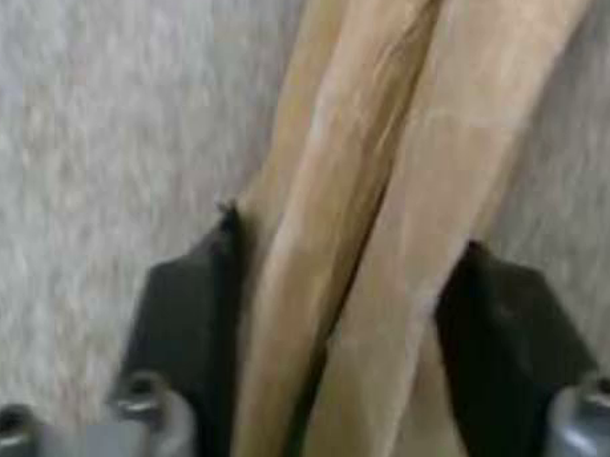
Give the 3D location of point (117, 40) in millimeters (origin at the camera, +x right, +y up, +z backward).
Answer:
(-47, 35, -162)

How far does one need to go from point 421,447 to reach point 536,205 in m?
0.045

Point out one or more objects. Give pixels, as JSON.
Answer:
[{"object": "tan scrap", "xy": [424, 92]}]

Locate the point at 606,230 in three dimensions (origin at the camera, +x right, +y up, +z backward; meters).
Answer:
(0.060, 0.000, -0.132)

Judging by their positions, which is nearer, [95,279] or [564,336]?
[564,336]

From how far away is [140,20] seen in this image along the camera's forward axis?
0.161 m

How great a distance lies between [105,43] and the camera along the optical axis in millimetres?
162

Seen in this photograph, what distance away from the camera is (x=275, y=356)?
0.374 feet

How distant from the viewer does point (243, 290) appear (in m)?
0.120

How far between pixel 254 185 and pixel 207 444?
57mm

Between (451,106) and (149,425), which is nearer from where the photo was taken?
(149,425)

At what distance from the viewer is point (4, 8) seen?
0.170 m

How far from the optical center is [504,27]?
0.360ft

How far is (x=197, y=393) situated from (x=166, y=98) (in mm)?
83

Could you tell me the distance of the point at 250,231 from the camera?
0.127 m

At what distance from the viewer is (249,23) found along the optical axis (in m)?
0.154

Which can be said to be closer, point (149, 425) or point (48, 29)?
point (149, 425)

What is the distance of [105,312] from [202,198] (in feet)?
0.104
